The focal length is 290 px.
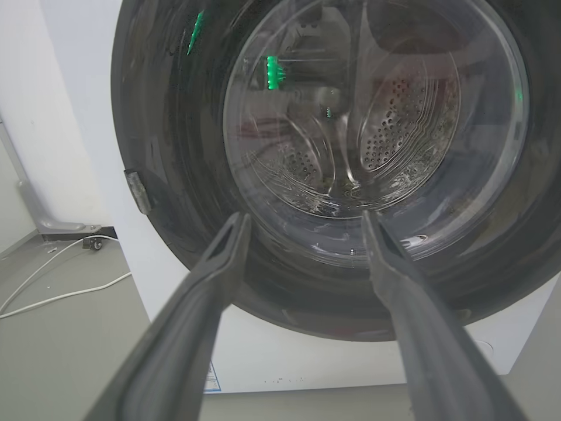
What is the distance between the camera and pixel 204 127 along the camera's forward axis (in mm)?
301

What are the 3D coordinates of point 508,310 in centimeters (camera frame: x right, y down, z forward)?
(35.6, 15.8, 41.2)

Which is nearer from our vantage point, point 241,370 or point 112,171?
point 112,171

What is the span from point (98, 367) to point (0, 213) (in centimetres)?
67.3

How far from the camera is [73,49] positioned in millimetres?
281

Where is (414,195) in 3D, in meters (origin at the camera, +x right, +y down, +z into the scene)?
(0.185, -0.021, 0.382)

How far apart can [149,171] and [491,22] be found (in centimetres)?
36.3

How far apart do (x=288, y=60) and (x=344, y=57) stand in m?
0.059

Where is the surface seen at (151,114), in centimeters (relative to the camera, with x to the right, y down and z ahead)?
(-12.0, -9.0, 27.8)

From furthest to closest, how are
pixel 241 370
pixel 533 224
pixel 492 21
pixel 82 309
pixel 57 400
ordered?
pixel 82 309 > pixel 57 400 > pixel 241 370 > pixel 533 224 > pixel 492 21

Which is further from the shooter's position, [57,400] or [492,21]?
[57,400]

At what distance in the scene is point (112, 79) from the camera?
0.265 metres

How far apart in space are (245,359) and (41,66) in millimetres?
988

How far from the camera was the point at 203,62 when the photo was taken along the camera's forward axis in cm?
26.9

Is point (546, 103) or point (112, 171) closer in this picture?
point (546, 103)

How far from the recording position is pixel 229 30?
10.20 inches

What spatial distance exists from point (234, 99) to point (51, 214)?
1.133 meters

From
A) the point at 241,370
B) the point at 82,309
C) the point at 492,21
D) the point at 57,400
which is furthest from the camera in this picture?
the point at 82,309

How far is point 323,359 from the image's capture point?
1.576ft

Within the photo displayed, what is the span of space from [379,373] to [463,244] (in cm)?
29.9

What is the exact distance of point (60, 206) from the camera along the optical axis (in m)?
1.094

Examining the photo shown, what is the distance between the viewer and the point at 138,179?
0.299m

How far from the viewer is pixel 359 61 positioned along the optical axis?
0.971ft
